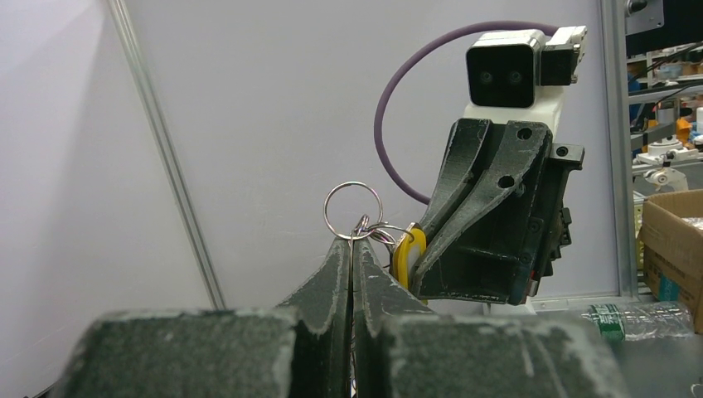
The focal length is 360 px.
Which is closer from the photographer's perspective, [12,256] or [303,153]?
[12,256]

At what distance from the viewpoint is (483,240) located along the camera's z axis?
0.192 meters

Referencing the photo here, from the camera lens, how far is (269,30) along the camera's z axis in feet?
2.603

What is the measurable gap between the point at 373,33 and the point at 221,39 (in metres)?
0.359

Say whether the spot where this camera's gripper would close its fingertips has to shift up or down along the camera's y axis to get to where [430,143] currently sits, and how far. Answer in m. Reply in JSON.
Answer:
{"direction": "up", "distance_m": 0.140}

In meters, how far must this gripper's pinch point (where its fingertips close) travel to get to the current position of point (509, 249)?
0.097

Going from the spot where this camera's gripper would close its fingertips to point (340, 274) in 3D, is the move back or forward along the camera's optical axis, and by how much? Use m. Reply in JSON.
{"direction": "back", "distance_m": 0.048}

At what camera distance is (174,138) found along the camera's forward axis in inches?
36.52

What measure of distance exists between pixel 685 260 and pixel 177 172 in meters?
1.103

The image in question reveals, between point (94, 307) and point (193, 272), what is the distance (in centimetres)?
27.6

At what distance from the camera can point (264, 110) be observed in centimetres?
84.9

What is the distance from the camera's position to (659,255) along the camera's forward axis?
0.671m

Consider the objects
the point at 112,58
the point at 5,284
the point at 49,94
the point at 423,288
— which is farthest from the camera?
the point at 112,58

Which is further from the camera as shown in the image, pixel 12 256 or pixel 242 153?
pixel 242 153

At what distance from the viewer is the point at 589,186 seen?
2.366ft

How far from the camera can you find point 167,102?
904 millimetres

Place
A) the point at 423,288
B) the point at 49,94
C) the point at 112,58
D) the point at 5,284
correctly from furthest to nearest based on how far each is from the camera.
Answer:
the point at 112,58 > the point at 49,94 > the point at 5,284 > the point at 423,288

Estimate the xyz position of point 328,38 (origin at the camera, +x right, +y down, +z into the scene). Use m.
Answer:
(-0.061, -0.347, 0.767)

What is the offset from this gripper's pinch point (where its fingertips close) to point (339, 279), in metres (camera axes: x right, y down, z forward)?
(-0.003, 0.003, -0.052)

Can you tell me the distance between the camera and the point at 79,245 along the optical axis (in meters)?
0.704

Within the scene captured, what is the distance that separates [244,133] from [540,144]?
79.5 cm

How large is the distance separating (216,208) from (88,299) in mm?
346

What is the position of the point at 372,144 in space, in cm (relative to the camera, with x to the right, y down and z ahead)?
(3.5, -12.5, 80.7)

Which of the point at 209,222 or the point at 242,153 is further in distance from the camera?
the point at 209,222

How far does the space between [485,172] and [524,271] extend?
0.058 m

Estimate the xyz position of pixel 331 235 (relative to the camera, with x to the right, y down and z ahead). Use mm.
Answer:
(-65, 89, 894)

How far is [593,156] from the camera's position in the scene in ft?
2.312
